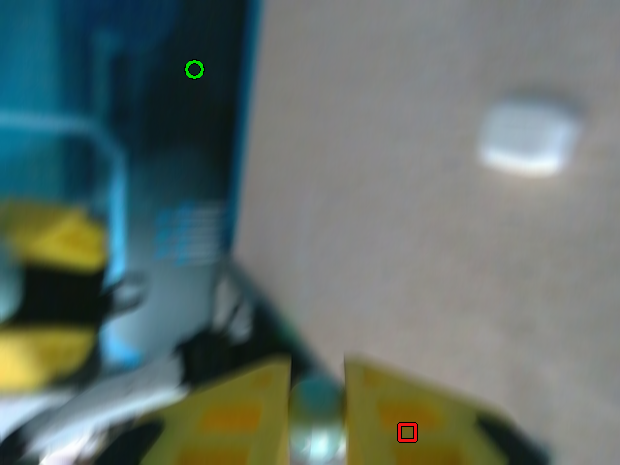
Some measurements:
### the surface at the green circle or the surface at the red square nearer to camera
The surface at the red square.

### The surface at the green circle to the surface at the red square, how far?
739 mm.

